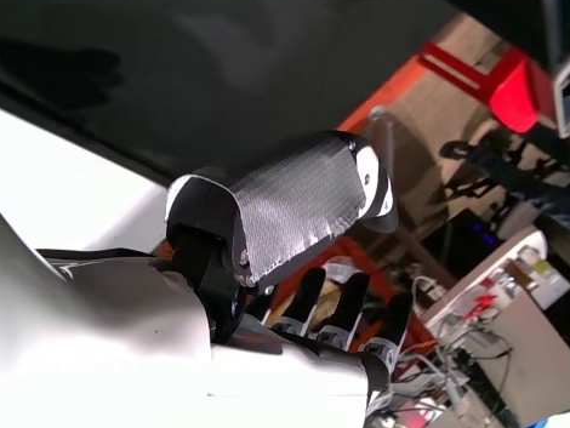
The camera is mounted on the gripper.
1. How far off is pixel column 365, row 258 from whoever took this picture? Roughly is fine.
122 centimetres
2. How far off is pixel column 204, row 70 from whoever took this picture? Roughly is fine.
27 centimetres
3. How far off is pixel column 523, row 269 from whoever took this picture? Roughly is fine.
131 centimetres
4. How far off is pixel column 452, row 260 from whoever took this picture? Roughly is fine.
301 centimetres
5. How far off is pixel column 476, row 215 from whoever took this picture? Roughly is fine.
309 centimetres
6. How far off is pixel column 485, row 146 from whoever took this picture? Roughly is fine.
229 centimetres
